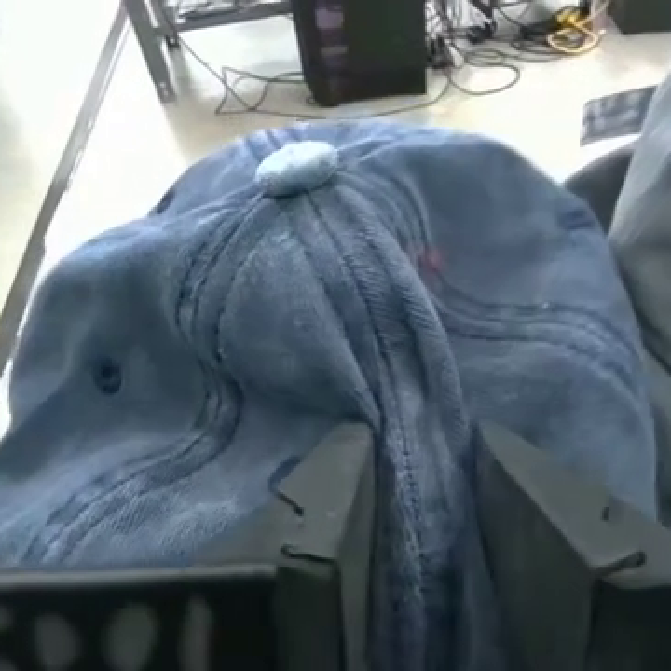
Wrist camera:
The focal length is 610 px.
### What is the distance between the camera and the blue hat seen at <315, 355>, in centimeters? Digits only.
10.8

### Measure the sideways offset of the blue hat seen at <315, 355> from the jaws. (in centimeters) Digits only. Use signs: + is left.
+2.1

### up/down in my cam frame to face the blue hat seen at <315, 355>
up

